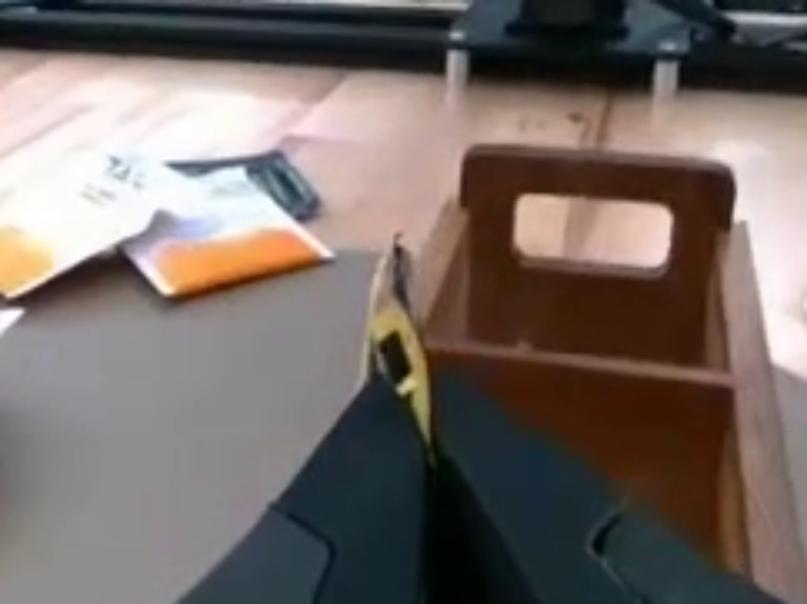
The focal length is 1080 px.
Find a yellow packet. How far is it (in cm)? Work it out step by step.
Position in the image: (228, 238)
Edges: (128, 253), (284, 214)
Size in pixels = sqrt((284 - 128)^2 + (253 - 214)^2) = 161 px
Real size ≈ 6.0 cm
Distance = focal length * real size / size in pixels = 1080 * 6.0 / 161 = 40.2 cm
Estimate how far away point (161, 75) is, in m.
0.609
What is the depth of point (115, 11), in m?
0.698
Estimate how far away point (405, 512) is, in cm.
7.5
